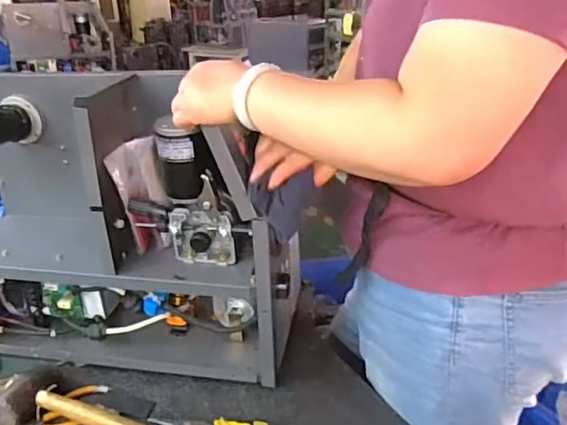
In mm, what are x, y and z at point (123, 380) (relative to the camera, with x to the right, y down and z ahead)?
(-247, 261, 822)

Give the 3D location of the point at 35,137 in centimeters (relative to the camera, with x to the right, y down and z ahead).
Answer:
(-39.6, -12.0, 84.5)

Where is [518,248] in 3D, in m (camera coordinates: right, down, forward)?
(0.253, 0.039, 0.596)

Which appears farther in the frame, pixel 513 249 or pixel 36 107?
pixel 36 107

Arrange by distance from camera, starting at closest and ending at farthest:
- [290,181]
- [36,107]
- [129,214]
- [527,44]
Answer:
[527,44], [290,181], [129,214], [36,107]

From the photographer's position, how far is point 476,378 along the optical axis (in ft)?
2.151

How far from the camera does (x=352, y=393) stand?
796mm

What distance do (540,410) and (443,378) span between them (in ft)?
2.468

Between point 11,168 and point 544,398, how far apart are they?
4.099ft

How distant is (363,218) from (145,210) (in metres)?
0.302

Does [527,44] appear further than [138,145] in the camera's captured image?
No

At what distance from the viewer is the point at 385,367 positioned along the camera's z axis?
0.766m

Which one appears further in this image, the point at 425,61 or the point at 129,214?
the point at 129,214

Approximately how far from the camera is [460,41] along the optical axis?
433 millimetres

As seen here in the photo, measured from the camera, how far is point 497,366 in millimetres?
647

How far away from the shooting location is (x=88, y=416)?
2.357ft

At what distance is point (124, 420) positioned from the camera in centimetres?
71.1

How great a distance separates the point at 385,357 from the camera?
757 mm

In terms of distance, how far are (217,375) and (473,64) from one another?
23.38 inches

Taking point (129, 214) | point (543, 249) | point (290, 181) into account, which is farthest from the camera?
point (129, 214)

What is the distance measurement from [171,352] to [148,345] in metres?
0.042

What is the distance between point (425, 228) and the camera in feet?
2.103

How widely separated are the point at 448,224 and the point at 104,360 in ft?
1.927
